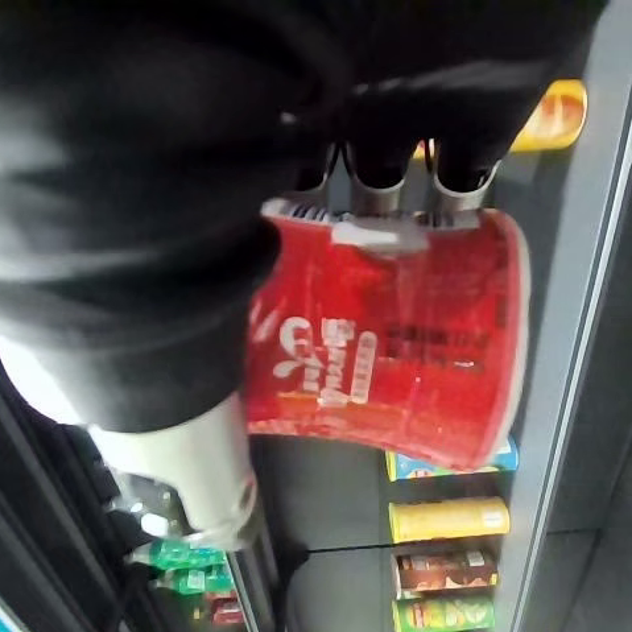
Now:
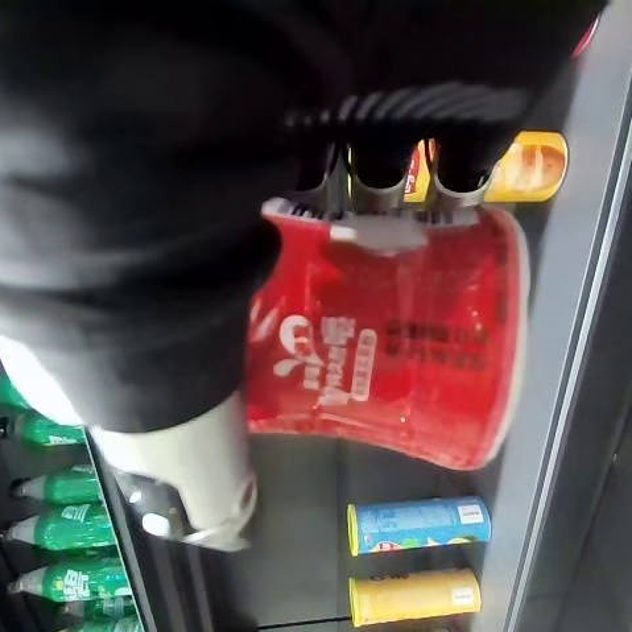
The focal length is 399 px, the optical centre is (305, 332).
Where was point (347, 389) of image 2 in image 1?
moved
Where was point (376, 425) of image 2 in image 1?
moved
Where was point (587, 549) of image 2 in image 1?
[620, 486]
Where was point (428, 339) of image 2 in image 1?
moved
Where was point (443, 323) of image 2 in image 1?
moved
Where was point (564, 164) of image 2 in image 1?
[583, 111]
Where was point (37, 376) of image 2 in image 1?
on the gripper
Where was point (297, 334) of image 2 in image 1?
moved
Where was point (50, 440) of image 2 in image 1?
hidden
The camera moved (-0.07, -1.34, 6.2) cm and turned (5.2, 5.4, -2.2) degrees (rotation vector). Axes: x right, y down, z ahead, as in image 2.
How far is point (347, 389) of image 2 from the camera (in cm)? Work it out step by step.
In image 1: it moved, so can't triangulate
Estimated depth ≈ 9.3 cm
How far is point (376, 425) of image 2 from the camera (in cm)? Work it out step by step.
In image 1: it moved, so can't triangulate
Estimated depth ≈ 9.4 cm
